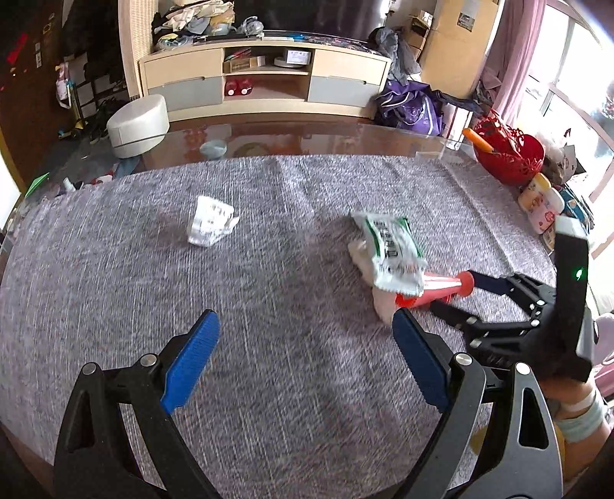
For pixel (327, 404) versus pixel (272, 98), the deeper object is pixel (272, 98).
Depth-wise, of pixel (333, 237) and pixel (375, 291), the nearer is pixel (375, 291).
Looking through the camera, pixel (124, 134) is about 28 in away.
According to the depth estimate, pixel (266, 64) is 44 in from the camera.
